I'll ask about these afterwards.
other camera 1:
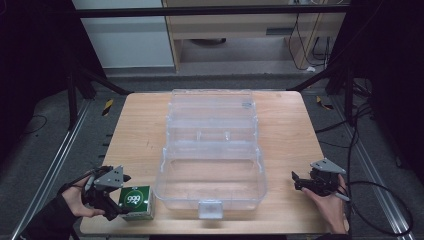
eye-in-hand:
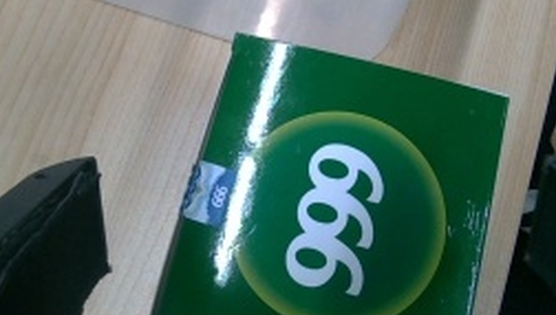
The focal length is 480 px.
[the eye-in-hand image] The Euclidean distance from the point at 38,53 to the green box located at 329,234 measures 16.5 centimeters.
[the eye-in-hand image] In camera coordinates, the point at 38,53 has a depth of 21.1 centimeters.
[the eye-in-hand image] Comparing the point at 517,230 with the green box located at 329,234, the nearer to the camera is the green box located at 329,234.
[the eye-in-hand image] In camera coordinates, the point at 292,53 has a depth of 12.8 centimeters.
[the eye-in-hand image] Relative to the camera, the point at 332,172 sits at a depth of 12.1 centimeters.
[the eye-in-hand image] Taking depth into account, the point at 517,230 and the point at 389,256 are 10.5 centimeters apart.
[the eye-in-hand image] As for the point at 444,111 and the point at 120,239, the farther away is the point at 120,239.
